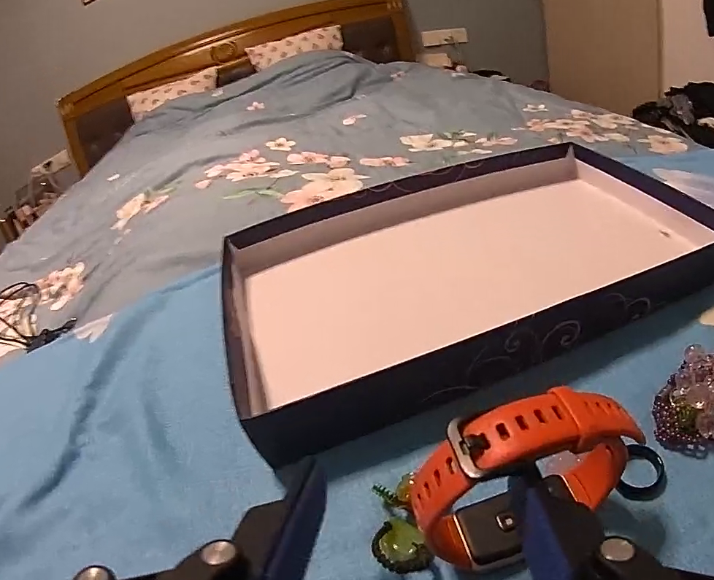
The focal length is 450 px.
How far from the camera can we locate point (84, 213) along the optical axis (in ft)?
3.209

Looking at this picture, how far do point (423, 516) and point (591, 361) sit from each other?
12.3 centimetres

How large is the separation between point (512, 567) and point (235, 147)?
939 millimetres

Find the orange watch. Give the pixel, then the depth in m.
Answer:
(517, 458), 0.093 m

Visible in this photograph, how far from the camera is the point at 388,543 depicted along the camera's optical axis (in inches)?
5.16

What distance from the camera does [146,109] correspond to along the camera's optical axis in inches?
72.10

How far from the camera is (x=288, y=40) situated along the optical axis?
1.844 m

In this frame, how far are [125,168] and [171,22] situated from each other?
1.069m

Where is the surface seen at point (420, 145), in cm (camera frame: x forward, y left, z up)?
(86.3, -12.0, 29.1)

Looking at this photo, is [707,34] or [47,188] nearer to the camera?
[707,34]

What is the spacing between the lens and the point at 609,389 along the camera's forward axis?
16.9 cm

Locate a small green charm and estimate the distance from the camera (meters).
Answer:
(403, 536), 0.133 meters

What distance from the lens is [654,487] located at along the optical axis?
0.125 metres

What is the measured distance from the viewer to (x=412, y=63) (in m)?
1.849

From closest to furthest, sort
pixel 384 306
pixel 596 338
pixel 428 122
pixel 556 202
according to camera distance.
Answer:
pixel 596 338
pixel 384 306
pixel 556 202
pixel 428 122

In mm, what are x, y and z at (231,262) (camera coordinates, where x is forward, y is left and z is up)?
(299, 86, 20)

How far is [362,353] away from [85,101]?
2.384 metres

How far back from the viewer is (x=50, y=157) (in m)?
1.964

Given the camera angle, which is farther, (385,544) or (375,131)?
(375,131)
